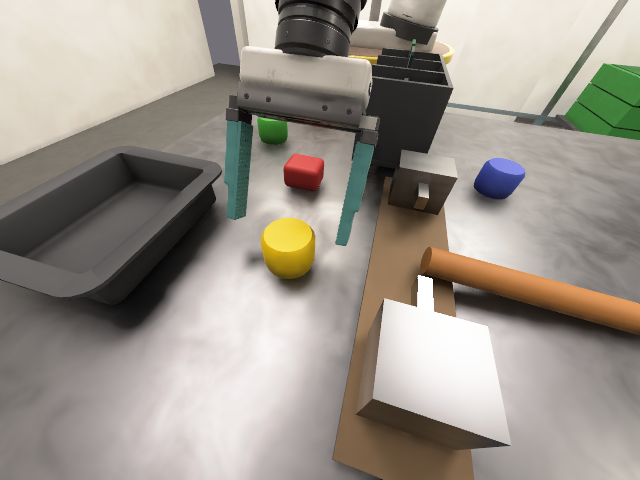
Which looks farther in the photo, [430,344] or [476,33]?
[476,33]

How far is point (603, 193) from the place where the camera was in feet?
1.35

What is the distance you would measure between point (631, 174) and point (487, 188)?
1.140 feet

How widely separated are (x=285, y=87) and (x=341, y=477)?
11.53 inches

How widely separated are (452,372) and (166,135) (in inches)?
108.29

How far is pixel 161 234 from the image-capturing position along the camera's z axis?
0.26m

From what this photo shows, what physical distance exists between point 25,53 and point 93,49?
51.8 cm

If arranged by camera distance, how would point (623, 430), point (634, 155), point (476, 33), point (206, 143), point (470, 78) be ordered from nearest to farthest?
point (623, 430), point (206, 143), point (634, 155), point (476, 33), point (470, 78)

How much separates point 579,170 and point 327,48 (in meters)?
0.57

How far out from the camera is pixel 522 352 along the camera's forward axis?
221 mm

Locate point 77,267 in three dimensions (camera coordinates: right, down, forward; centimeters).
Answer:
(-25.9, 2.9, 25.6)

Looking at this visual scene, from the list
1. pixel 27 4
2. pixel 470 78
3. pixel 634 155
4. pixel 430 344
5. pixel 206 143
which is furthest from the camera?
pixel 470 78

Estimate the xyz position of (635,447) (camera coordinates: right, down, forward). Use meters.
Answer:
(0.234, 0.154, 0.177)

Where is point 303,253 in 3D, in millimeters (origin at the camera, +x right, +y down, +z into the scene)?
(-16, 13, 238)

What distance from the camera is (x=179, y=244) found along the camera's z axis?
0.29 meters

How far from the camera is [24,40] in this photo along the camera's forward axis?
172.9 centimetres

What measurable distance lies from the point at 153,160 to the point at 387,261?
0.34 m

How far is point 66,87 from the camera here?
2.01 m

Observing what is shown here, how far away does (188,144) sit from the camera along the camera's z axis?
18.10 inches

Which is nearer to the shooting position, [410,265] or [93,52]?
[410,265]

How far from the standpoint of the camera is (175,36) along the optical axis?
111.83 inches

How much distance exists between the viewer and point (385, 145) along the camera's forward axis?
15.79 inches
